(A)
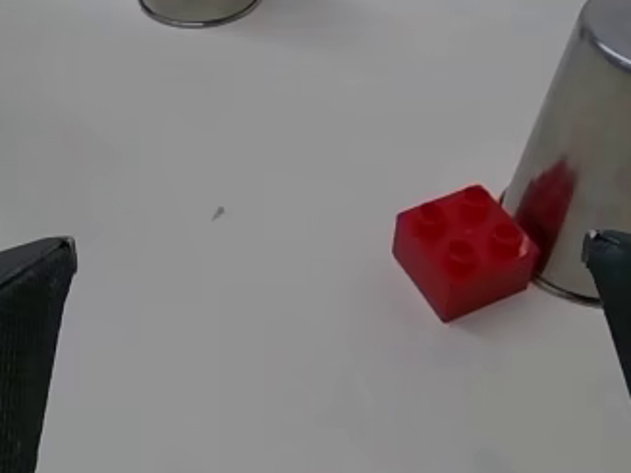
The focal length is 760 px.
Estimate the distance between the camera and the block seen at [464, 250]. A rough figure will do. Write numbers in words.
Twenty-two centimetres.
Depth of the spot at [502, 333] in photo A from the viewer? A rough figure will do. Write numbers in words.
Twenty-three centimetres.
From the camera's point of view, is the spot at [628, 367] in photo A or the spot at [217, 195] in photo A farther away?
The spot at [217, 195] in photo A.
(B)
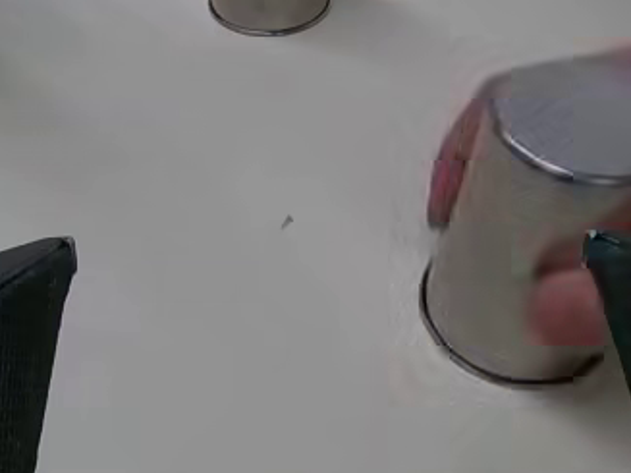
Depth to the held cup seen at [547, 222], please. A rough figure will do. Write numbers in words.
Nineteen centimetres.
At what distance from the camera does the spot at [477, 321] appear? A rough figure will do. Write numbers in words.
Twenty-two centimetres.
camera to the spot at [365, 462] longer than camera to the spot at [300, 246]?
No.
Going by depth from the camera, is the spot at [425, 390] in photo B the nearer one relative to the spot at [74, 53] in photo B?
Yes.
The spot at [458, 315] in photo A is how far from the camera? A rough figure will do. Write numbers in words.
Twenty-three centimetres.
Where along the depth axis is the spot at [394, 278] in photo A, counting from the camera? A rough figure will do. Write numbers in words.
Twenty-four centimetres.
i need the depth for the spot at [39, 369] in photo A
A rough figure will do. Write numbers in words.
Nine centimetres.
